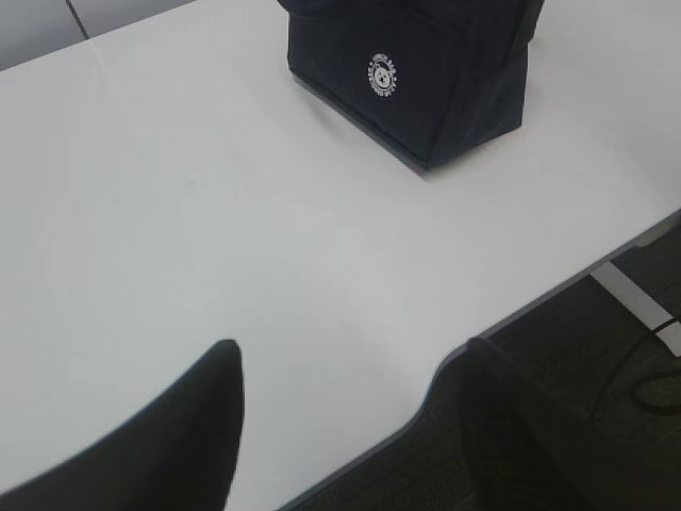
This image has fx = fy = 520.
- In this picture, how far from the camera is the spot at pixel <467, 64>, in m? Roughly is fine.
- Approximately 0.35 metres.
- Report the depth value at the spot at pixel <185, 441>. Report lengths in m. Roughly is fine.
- Approximately 0.08 metres.
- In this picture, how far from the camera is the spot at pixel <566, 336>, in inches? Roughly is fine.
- Approximately 42 inches.
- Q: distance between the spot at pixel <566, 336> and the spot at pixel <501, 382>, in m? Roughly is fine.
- Approximately 1.08 metres.
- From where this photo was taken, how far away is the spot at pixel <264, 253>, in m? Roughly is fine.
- Approximately 0.41 metres.
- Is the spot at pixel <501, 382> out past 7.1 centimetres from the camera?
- Yep.
